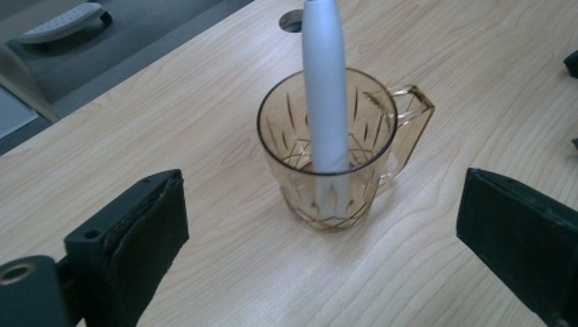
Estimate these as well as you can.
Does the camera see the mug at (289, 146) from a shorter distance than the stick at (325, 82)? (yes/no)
no
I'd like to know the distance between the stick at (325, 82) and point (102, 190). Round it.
about 0.24 meters
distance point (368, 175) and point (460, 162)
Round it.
about 0.13 meters
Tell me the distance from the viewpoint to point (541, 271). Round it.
about 0.07 meters
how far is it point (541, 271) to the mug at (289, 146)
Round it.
about 0.16 meters
